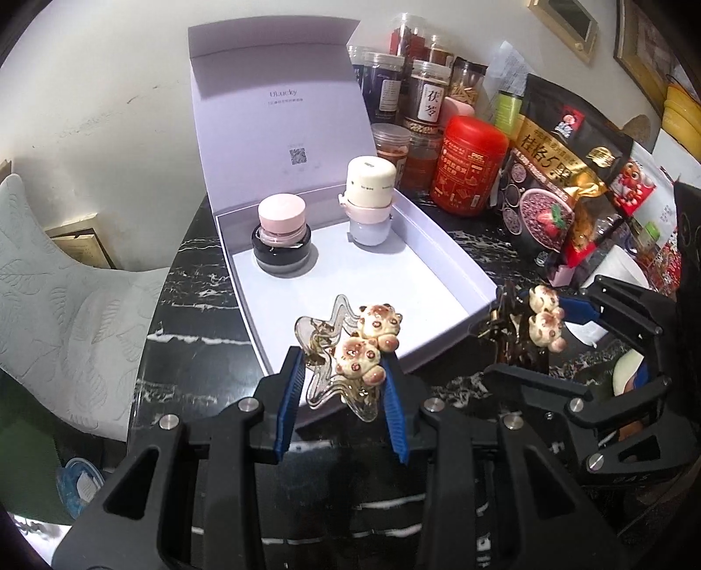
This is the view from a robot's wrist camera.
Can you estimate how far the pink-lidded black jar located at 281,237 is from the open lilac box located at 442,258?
About 0.18m.
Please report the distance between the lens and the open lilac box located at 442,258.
About 0.29m.
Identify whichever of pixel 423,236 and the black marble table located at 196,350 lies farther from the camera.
Pixel 423,236.
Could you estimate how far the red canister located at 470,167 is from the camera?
About 0.33m.
